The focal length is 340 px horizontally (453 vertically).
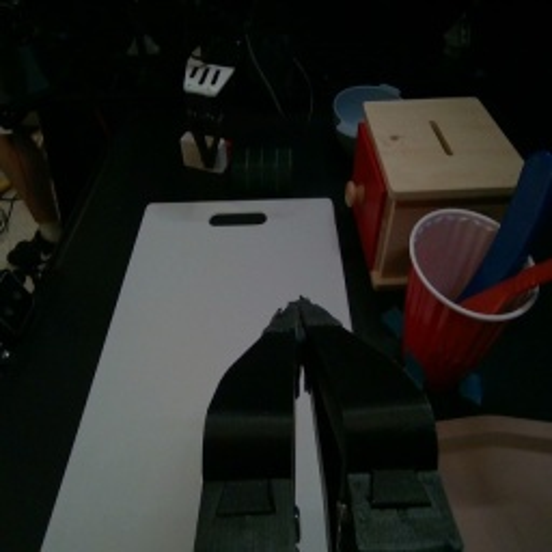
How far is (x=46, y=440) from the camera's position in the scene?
29.6cm

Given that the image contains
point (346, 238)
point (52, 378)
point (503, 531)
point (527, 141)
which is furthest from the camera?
point (527, 141)

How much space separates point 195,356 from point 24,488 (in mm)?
156

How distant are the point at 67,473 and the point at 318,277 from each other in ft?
0.924

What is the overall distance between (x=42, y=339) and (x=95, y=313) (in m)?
0.056

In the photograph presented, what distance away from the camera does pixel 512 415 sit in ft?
1.005

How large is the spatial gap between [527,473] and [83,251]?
0.507 metres

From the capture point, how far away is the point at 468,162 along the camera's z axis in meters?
0.348

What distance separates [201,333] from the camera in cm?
35.8

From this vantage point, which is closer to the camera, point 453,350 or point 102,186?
point 453,350

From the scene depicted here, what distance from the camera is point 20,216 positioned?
1.484 meters

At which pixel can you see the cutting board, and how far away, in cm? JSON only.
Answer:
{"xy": [205, 367], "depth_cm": 33.4}

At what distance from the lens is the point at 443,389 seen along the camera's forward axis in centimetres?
31.8

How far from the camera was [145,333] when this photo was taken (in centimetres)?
36.0

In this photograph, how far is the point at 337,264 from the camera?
1.352 feet

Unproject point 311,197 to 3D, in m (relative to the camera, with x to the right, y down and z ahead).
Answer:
(0.053, -0.087, 0.496)

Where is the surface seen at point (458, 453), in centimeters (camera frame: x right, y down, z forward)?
(15.3, 11.1, 28.1)

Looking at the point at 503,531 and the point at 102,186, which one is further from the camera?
the point at 102,186
